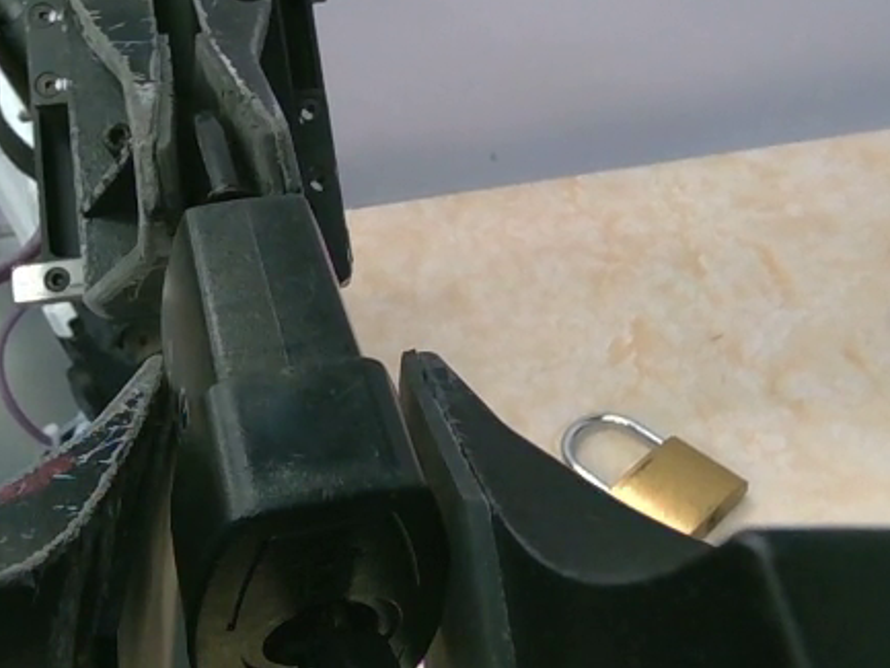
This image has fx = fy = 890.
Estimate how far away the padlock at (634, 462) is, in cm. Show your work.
Actual size ≈ 10.5 cm
Edge pixels: (569, 428), (727, 511)
Size in the image = √((727 - 569)² + (511 - 428)²) = 178 px
Depth = focal length · actual size / size in the image = 890 · 10.5 / 178 = 52.5 cm
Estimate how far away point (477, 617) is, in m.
0.080
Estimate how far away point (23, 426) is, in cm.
64.6
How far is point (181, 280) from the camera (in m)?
0.122
